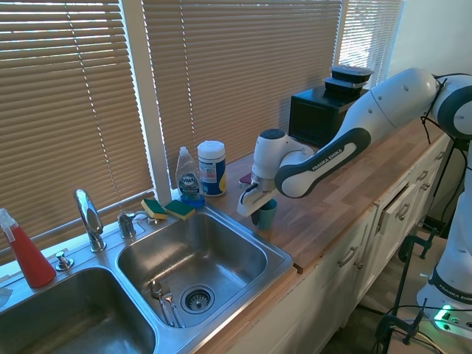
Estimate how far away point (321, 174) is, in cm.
72.6
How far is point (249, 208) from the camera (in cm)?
89.3
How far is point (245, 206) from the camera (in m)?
0.882
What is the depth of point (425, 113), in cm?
65.9
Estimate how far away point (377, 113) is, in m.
0.663
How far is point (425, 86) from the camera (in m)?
0.614
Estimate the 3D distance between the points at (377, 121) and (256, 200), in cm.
40.3
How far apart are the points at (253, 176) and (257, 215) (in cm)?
15.4
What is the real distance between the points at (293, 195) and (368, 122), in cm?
24.4
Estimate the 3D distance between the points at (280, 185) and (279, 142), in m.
0.121
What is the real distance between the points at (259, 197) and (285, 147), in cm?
18.6
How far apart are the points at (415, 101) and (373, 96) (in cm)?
8.4
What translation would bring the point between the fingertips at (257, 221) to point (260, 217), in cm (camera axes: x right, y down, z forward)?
1.1, -1.2, 0.4
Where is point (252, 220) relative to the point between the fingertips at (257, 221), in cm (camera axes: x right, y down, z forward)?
-1.9, -0.6, -2.0
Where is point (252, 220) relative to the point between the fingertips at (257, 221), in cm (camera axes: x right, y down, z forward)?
-1.9, -0.8, -2.3
